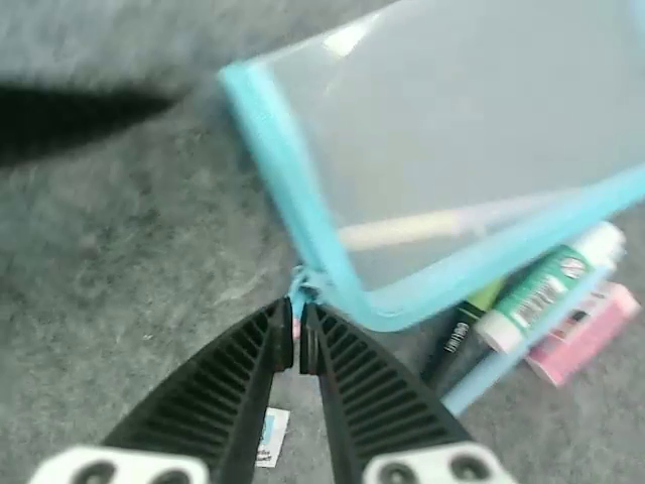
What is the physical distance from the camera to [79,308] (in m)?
0.19

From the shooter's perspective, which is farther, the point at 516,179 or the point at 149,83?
the point at 516,179

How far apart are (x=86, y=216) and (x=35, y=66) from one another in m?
0.06

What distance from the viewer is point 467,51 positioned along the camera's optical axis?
0.22 m

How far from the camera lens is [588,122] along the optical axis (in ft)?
0.76

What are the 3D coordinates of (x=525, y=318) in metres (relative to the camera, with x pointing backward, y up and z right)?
(-0.220, -0.036, 0.093)

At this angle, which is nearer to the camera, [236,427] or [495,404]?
[236,427]

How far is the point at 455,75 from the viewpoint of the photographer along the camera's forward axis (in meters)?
0.22

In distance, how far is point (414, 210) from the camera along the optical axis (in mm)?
215

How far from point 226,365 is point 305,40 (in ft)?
0.51

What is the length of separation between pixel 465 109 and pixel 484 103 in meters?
0.01

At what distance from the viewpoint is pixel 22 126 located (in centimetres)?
18.3

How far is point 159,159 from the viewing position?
0.19 metres

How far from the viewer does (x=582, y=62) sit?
228mm

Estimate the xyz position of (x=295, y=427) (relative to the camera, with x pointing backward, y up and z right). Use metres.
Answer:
(-0.217, -0.088, -0.017)

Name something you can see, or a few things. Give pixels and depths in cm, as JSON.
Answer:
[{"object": "blue pen", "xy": [485, 377], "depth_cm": 23.1}, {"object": "dark pen", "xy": [456, 343], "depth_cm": 22.7}, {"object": "green-and-white glue stick", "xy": [539, 292], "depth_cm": 22.3}, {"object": "pink eraser", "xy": [585, 338], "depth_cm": 22.6}, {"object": "pale stick", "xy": [423, 228], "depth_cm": 21.7}]

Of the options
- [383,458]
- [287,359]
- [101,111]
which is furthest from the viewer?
[101,111]

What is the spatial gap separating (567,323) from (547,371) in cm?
2.8
